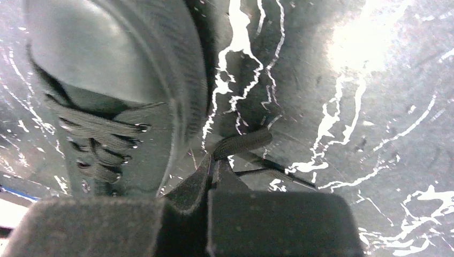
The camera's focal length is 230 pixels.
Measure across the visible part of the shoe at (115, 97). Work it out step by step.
Real span ≈ 7.8 cm
Edges: (44, 98), (207, 96)
Span in the image = √((207 - 44)² + (98 - 96)²) = 163 px
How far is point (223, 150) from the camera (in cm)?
14.7
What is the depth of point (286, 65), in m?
0.119
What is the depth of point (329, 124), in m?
0.135
